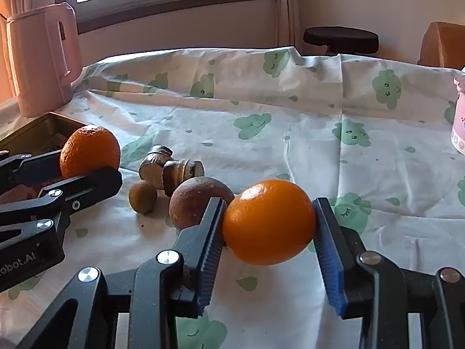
The breadth of the round orange at column 269, row 222 is about 4cm.
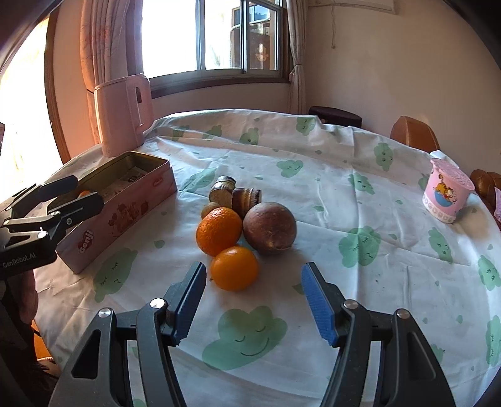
The breadth of the dark brown wrinkled fruit is about 5cm.
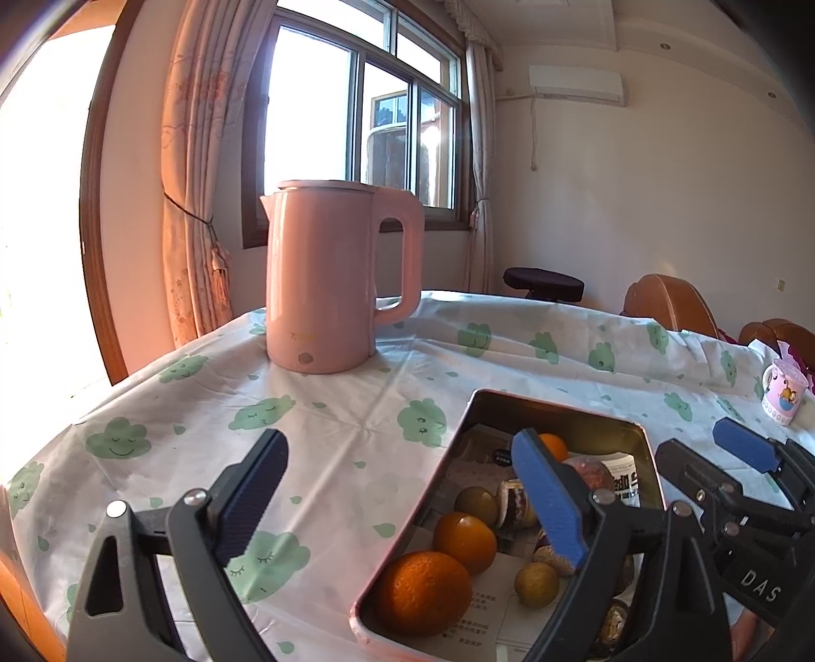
The breadth of the pink kettle is about 18cm.
